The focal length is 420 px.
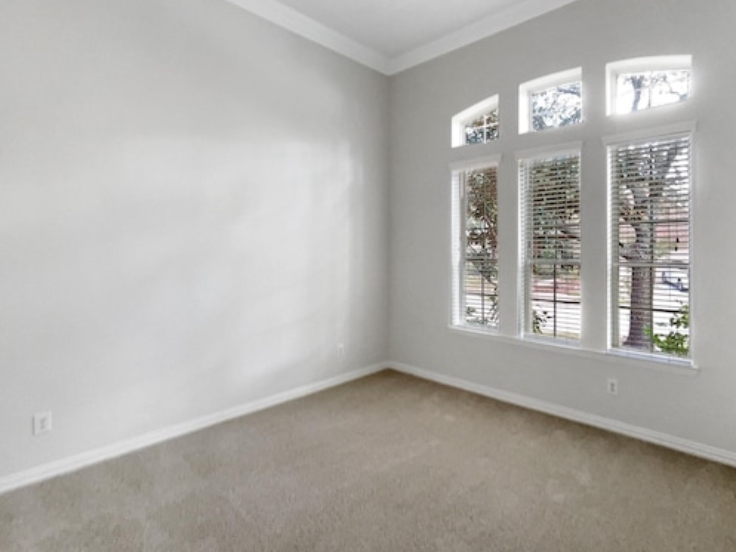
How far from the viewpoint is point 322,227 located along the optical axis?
4122 mm

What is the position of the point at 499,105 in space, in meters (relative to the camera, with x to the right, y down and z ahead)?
(1.22, -1.58, 3.74)

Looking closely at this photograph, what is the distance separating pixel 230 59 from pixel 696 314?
13.0 ft

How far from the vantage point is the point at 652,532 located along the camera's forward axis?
1.98 m

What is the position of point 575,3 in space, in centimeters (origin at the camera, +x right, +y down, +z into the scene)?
(168, -220, 321)

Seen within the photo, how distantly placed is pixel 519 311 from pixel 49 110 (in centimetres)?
371

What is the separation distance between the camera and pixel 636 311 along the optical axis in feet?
10.0

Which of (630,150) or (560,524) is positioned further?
(630,150)

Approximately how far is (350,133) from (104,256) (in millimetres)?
2555

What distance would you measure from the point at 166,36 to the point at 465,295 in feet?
11.0

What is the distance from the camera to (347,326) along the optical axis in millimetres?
4410

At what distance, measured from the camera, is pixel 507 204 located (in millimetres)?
3719

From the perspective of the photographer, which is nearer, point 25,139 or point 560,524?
point 560,524

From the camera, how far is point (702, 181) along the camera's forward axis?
2.65 meters

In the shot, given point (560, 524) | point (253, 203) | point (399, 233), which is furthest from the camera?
point (399, 233)

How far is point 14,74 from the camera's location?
8.22ft

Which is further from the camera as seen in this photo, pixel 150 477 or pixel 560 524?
pixel 150 477

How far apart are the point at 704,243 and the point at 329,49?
3.63m

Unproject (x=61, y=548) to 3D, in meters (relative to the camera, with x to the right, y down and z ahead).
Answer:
(-1.41, 1.25, 2.04)

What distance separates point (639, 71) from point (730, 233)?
1.41 metres

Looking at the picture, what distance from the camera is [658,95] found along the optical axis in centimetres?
296

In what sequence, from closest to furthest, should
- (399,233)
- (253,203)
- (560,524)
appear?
(560,524) < (253,203) < (399,233)

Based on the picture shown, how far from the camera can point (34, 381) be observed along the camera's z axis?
8.62ft
